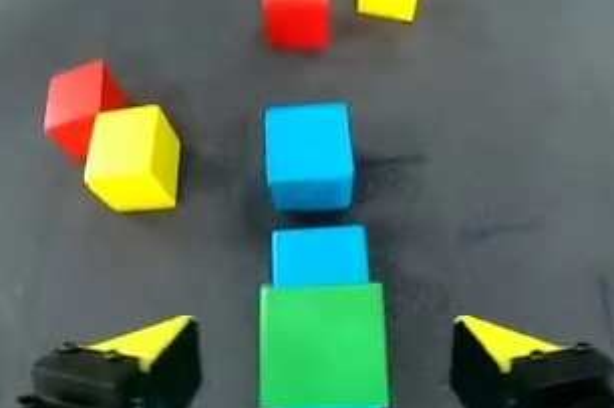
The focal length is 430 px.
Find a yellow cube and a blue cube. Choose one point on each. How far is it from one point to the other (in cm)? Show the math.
Yellow cube: at (133, 157), depth ≈ 14.6 cm
Blue cube: at (309, 137), depth ≈ 15.0 cm
Difference across the image ≈ 6.6 cm
Depth difference = 15.0 − 14.6 = 0.4 cm
Total distance = √(difference across the image² + depth difference²) = √(6.6² + 0.4²) = 6.6 cm
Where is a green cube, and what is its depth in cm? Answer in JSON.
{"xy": [321, 332], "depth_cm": 9.3}
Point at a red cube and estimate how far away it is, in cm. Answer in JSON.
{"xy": [83, 91], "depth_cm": 16.0}
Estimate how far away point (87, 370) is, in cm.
6.6
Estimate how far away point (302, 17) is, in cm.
19.0
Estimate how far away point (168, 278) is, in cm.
15.6
